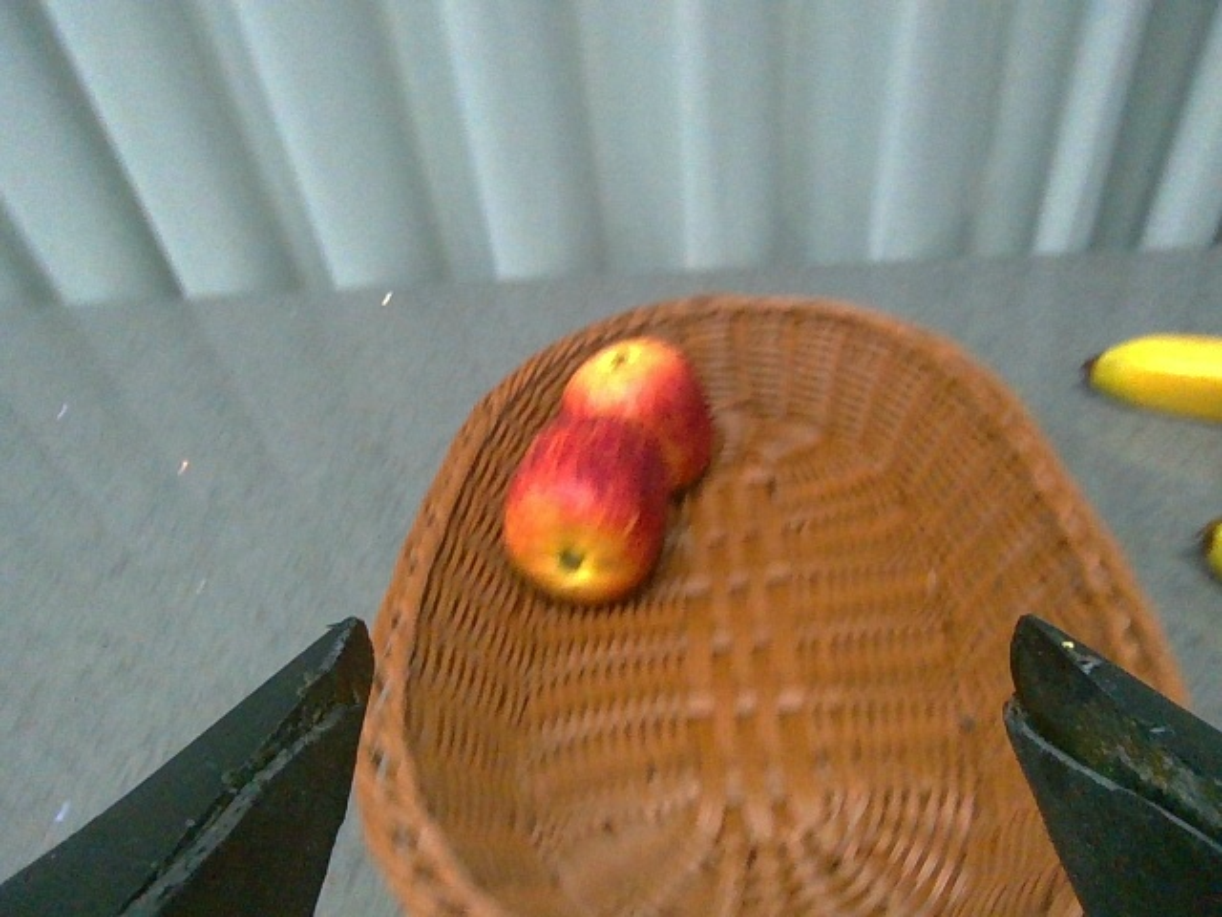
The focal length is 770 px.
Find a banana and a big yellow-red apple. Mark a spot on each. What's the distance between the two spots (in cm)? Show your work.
Banana: pixel (1169, 373), depth ≈ 37.9 cm
Big yellow-red apple: pixel (587, 497), depth ≈ 28.2 cm
Gap across the image ≈ 29.6 cm
Depth gap = 37.9 - 28.2 = 9.7 cm
Distance = √(gap across the image² + depth gap²) = √(29.6² + 9.7²) = 31.1 cm
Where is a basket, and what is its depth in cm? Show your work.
Position in the image: (766, 734)
Edge pixels: (382, 606), (1148, 606)
Size in the image = 1148 - 382 = 766 px
Physical size ≈ 23.8 cm
Distance from the camera = focal length · physical size / size in the image = 770 · 23.8 / 766 = 23.9 cm
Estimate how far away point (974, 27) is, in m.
0.50
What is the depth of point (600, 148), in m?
0.59
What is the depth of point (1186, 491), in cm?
34.2
